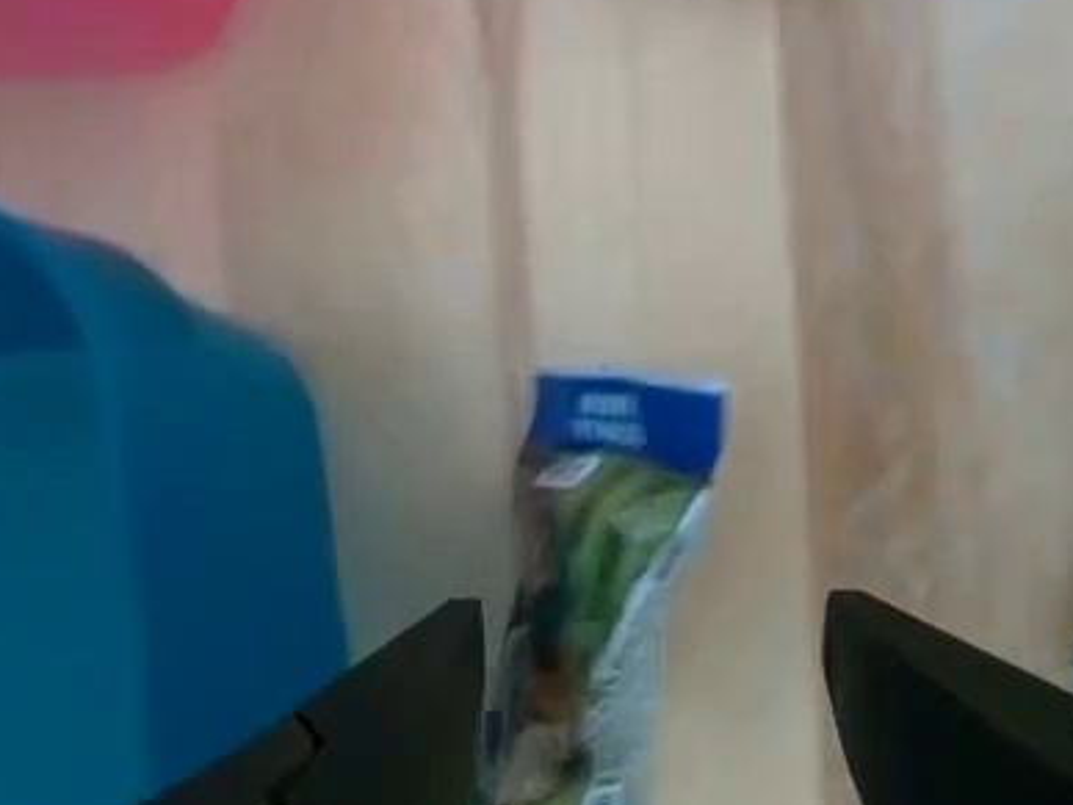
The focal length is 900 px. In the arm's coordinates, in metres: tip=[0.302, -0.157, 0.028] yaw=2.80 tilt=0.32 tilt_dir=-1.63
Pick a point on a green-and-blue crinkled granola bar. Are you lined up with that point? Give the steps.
Green-and-blue crinkled granola bar: pixel (590, 598)
Spot straight below the gripper: (648, 598)
Error right in the image: about -0.009 m
Error up in the image: about 0.000 m
Image right, in the arm's axes = (cos(yaw), sin(yaw)) = (cos(2.80), sin(2.80)) = (-0.942, 0.335)
Image up, in the arm's axes = (-sin(yaw), cos(yaw)) = (-0.335, -0.942)
Move = error right * image right + error up * image up = -0.009 * (-0.942, 0.335) + 0.000 * (-0.335, -0.942) = (0.008, -0.003) m
Goal = tip + move = (0.302, -0.157) + (0.008, -0.003) = (0.310, -0.160) m
Length of the move = sqrt(0.008^2 + (-0.003)^2) = 0.009 m
Lined up (within 0.02 m)? 0.009 < 0.02, so yes
